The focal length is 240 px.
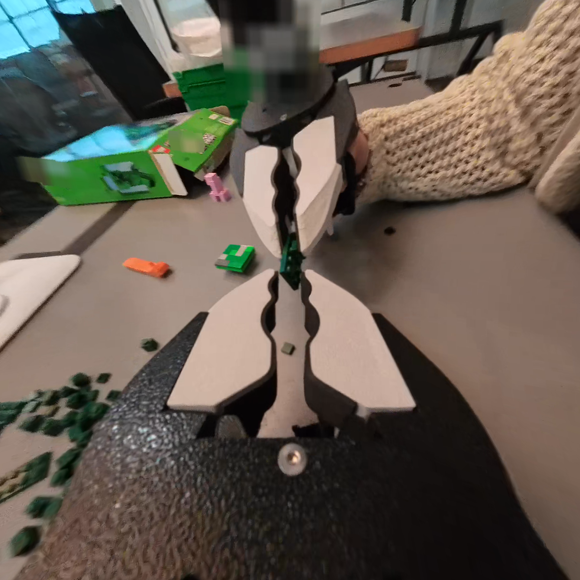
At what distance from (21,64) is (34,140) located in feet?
2.804

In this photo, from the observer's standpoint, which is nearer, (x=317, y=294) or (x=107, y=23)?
(x=317, y=294)

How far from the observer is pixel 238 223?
33.1cm

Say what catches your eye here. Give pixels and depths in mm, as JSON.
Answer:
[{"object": "green lego box", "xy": [110, 166], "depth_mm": 396}, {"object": "grey table", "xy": [455, 314], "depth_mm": 189}, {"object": "cream knitted sleeve", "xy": [455, 141], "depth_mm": 250}]

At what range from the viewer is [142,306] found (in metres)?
0.255

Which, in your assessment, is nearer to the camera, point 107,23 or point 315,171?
point 315,171

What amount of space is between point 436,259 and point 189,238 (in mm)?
292

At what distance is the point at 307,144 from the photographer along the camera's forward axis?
15.3 centimetres

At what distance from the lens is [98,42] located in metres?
1.003

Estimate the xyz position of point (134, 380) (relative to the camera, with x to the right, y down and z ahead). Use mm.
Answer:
(-44, 26, 69)

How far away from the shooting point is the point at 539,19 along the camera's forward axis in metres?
0.202

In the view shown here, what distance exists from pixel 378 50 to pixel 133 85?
108.9cm

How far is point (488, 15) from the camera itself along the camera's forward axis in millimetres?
2579

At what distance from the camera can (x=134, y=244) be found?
34.2 centimetres

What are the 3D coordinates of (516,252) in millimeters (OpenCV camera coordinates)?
(202, -33, 216)

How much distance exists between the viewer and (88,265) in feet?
1.067

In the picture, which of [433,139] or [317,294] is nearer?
[317,294]

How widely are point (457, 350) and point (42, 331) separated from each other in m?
0.387
